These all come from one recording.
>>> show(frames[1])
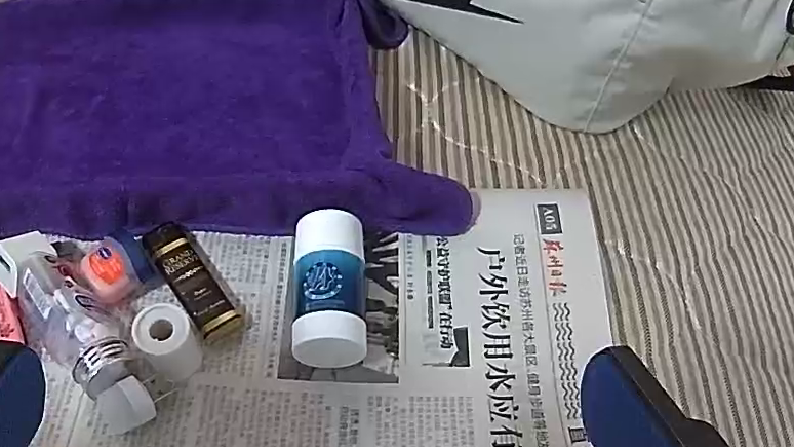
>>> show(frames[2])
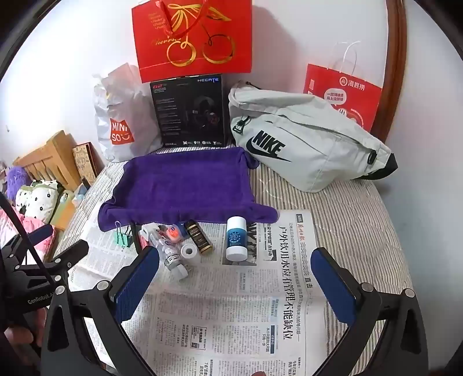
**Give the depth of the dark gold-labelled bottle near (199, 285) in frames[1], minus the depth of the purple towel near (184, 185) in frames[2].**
-9.8 cm

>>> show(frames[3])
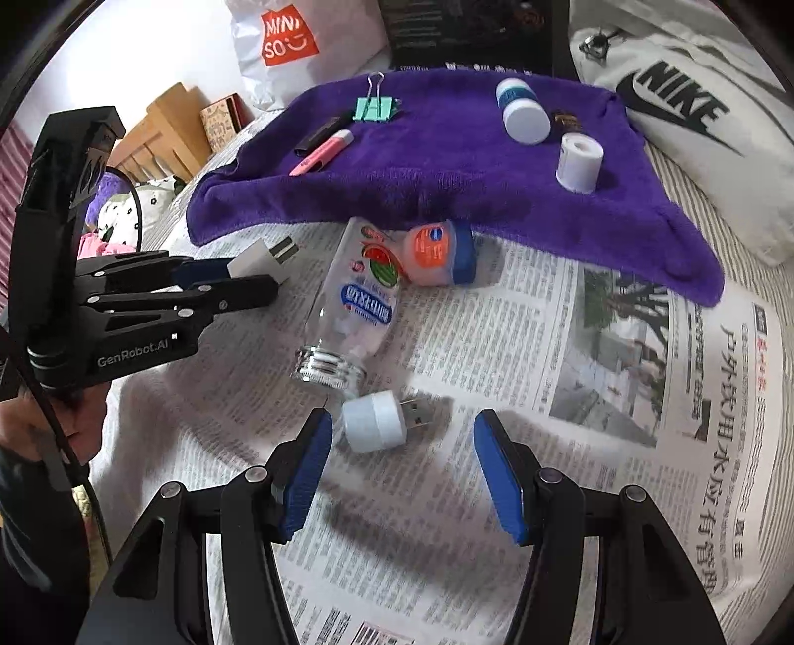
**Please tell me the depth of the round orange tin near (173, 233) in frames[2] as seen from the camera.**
31.6 cm

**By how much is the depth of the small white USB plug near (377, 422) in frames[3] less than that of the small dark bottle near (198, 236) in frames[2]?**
21.2 cm

